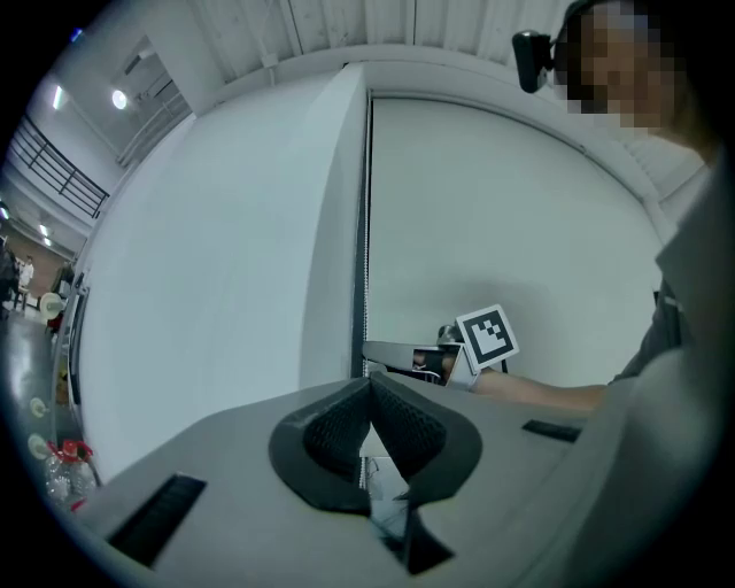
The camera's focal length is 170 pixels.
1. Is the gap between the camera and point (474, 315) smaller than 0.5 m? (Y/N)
Y
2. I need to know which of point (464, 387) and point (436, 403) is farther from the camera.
point (464, 387)
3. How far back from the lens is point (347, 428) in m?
0.074
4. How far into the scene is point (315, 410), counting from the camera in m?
0.062
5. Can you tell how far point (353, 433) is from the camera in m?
0.078
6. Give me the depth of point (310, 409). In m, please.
0.062
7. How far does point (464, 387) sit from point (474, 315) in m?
0.091
